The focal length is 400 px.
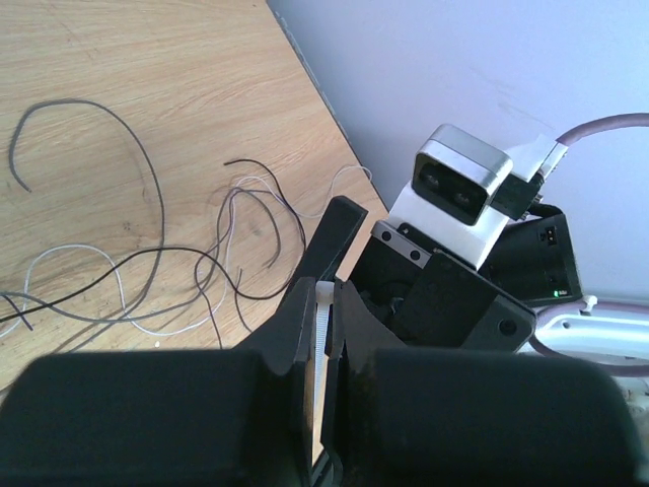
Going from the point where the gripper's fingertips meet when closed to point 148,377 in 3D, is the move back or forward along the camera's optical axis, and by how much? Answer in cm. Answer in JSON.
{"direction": "back", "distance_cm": 11.7}

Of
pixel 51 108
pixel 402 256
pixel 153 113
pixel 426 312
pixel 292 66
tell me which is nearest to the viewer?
pixel 426 312

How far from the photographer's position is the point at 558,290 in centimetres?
24.7

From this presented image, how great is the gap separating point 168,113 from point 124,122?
2.35 inches

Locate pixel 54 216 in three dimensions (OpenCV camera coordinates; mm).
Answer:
(-250, -26, 363)

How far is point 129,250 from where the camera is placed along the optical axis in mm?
403

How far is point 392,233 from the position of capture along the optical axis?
0.754 ft

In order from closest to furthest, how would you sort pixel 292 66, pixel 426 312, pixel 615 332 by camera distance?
pixel 426 312 → pixel 615 332 → pixel 292 66

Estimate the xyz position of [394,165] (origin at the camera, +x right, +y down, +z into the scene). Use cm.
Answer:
(14.1, -15.9, 80.0)

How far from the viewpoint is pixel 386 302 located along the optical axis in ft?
0.770

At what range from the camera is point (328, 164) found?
678 millimetres

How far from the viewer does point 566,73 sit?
585 millimetres

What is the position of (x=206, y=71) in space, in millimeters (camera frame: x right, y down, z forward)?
(-164, -239, 546)

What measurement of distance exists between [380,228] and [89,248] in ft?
0.964

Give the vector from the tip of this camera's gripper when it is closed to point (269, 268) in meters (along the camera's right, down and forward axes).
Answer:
(-0.067, 0.013, 0.374)

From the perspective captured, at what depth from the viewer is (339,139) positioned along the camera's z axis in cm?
72.4

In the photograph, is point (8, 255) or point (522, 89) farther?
point (522, 89)

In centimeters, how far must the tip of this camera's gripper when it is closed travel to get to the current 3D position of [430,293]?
8.3

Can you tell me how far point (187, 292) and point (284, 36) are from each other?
1.654 feet

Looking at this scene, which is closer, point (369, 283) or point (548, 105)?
point (369, 283)

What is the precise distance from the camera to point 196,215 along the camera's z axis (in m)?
0.470

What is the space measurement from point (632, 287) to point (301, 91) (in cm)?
66.6

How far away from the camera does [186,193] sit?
46.9 cm

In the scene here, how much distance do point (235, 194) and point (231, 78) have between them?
7.38 inches

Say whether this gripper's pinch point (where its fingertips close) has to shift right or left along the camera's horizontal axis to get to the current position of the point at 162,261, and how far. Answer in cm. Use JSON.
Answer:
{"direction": "left", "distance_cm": 16.7}

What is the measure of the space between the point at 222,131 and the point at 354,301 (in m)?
0.476
